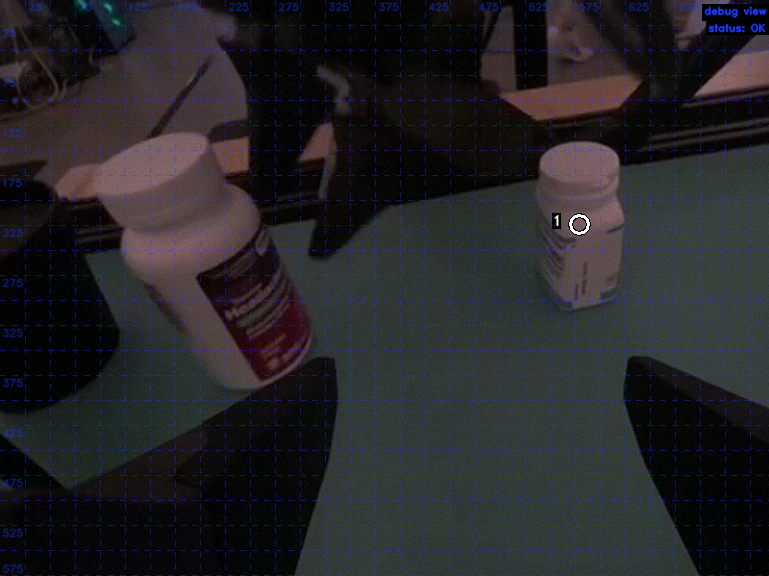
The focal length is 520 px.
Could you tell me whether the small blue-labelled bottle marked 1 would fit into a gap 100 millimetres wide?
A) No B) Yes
B
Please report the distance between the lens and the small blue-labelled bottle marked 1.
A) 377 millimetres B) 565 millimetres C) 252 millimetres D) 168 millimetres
C
